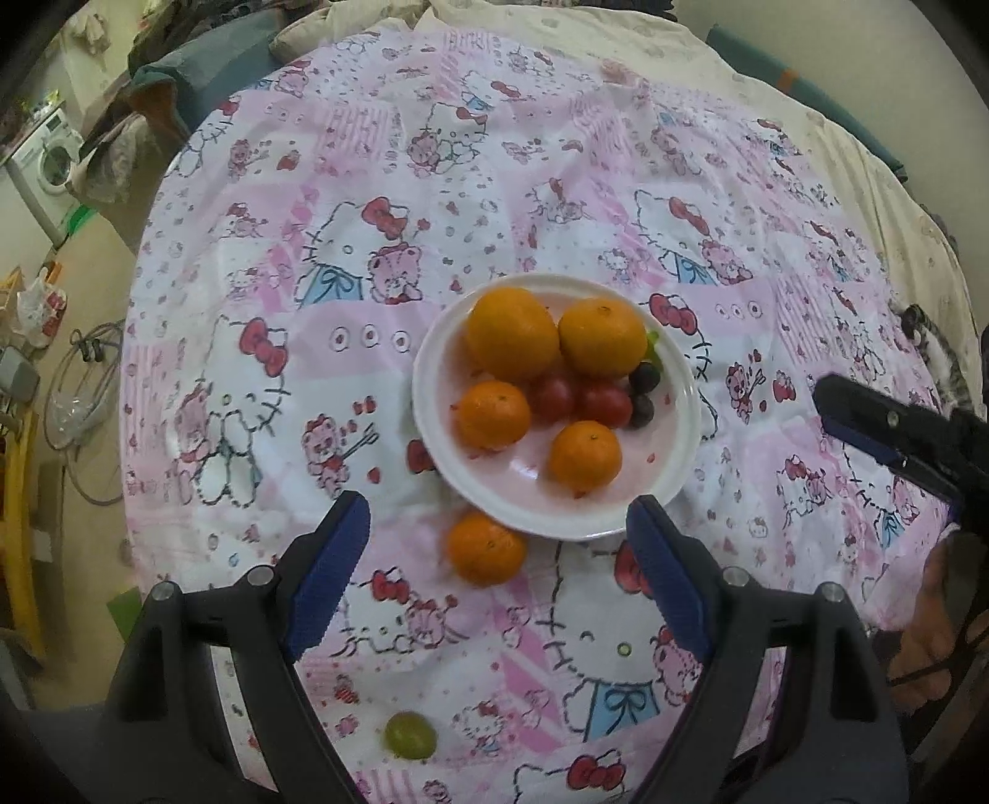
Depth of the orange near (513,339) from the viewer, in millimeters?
Approximately 231 millimeters.
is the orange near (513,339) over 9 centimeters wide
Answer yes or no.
No.
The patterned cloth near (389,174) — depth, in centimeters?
Approximately 33.7 centimeters.
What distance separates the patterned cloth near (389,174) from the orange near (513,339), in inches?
Approximately 10.0 inches.
